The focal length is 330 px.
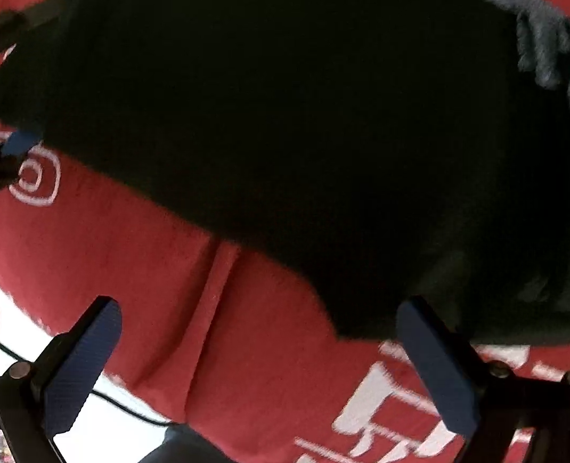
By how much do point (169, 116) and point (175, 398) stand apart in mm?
208

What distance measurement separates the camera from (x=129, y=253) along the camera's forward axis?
0.656ft

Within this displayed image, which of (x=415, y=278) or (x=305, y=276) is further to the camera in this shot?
(x=305, y=276)

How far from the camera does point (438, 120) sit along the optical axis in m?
0.14

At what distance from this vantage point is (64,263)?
210 millimetres

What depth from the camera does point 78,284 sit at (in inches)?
8.33

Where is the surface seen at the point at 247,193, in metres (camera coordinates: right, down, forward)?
(-0.019, -0.019, 0.163)

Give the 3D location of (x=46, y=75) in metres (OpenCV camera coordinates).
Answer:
(-0.175, -0.112, 0.173)

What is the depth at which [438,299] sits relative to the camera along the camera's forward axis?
0.14 meters

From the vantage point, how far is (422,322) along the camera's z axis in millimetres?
100

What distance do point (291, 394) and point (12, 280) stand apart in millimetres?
288

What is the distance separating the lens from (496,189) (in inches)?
5.27

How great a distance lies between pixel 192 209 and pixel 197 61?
8.5 cm

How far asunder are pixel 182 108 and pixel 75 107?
87mm

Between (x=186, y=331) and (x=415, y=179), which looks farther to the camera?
(x=186, y=331)

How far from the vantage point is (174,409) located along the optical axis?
0.770ft

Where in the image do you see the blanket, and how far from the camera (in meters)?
[139,269], 0.201 meters
